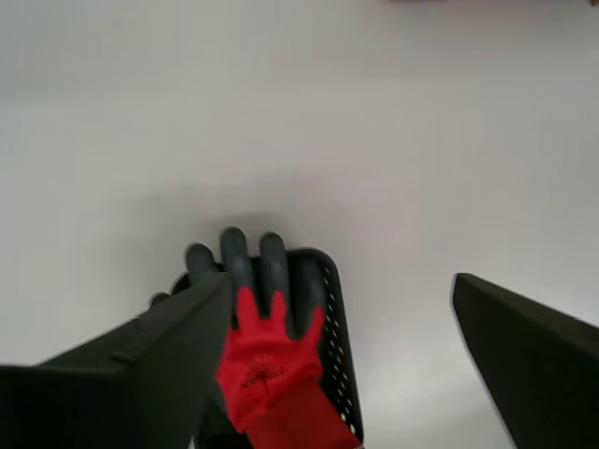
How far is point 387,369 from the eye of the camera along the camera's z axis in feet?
1.331

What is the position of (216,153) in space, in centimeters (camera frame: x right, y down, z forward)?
(-8.4, -7.1, 37.2)

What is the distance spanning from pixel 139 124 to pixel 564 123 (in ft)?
1.806

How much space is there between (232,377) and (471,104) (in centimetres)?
42.2

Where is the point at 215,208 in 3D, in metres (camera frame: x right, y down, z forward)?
(-0.084, -0.016, 0.367)

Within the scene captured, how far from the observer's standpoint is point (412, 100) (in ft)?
1.435

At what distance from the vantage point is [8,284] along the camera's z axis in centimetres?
31.0

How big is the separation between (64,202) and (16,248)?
54 mm

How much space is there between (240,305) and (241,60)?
25.3cm

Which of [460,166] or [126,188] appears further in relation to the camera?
[460,166]

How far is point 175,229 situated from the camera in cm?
35.4

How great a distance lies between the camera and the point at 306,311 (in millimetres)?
347

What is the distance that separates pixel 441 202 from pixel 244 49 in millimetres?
282

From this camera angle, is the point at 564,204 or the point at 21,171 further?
the point at 564,204

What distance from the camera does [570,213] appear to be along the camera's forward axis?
0.497 meters

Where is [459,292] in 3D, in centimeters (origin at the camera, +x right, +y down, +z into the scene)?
(4.4, 1.9, 10.1)

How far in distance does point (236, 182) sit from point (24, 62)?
0.707ft

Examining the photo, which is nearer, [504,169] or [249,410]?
[249,410]

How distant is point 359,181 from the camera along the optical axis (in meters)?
0.412

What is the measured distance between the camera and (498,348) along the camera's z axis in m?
0.083

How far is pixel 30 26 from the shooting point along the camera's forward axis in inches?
13.08
